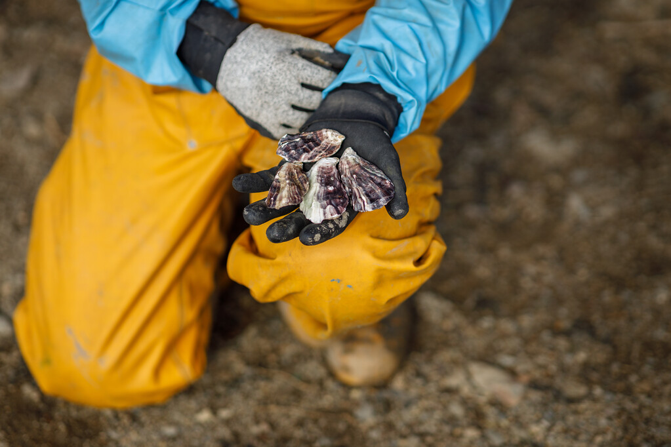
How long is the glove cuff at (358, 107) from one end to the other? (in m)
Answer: 0.095 m
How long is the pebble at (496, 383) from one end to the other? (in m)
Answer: 0.080 m
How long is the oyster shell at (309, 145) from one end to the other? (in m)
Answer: 0.067 m
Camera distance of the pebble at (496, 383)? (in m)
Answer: 0.890 m
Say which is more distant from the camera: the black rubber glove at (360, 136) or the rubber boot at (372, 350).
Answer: the rubber boot
